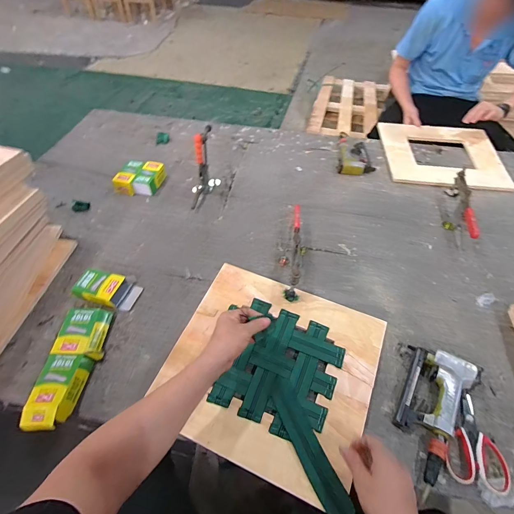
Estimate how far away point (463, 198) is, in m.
0.917
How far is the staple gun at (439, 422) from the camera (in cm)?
60.1
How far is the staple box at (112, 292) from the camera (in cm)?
77.9
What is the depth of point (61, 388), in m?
0.597
